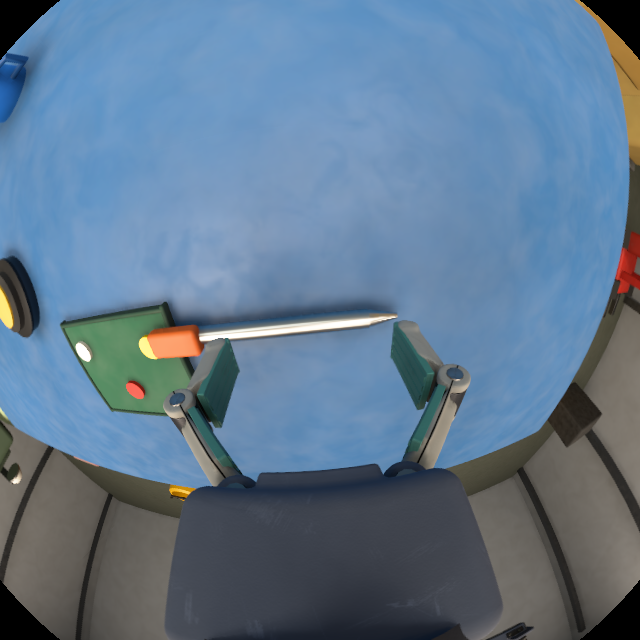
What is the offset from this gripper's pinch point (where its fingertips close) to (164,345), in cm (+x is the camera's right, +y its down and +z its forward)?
(-11.1, 0.2, 2.4)

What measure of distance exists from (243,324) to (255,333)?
0.44 inches

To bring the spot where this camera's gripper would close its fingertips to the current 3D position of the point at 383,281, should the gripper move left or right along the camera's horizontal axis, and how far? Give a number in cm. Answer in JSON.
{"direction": "right", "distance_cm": 4.8}

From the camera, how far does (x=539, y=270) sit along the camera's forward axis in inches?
6.65

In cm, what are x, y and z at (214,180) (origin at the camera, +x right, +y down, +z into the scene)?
(-6.5, -8.6, 12.7)

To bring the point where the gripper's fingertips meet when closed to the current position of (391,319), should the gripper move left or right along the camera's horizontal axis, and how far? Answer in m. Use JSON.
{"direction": "right", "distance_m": 0.055}

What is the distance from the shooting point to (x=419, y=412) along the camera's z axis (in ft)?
0.81

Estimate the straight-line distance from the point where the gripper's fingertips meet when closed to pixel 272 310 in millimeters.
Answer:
55

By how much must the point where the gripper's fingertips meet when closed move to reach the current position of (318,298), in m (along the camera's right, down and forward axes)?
(0.003, -0.032, 0.037)

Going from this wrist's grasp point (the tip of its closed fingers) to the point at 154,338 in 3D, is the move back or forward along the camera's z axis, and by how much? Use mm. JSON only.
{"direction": "forward", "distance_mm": 21}

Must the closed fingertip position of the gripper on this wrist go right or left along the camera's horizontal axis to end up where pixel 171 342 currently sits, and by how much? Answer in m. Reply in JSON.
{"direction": "left", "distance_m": 0.104}

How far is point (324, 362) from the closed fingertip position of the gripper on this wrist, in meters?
0.07

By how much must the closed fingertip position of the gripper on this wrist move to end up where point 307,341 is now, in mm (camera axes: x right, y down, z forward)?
(-6, 0, 55)

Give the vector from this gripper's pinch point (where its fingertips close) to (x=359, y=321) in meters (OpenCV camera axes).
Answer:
(0.031, -0.016, 0.033)

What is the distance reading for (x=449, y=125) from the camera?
113 mm

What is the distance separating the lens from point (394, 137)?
12.0 centimetres

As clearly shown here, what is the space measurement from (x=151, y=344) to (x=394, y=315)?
0.600 ft

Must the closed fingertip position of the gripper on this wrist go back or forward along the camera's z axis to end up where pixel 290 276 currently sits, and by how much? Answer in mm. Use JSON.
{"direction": "forward", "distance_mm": 28}

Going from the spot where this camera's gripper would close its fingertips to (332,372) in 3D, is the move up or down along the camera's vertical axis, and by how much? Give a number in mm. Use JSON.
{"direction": "down", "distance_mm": 28}
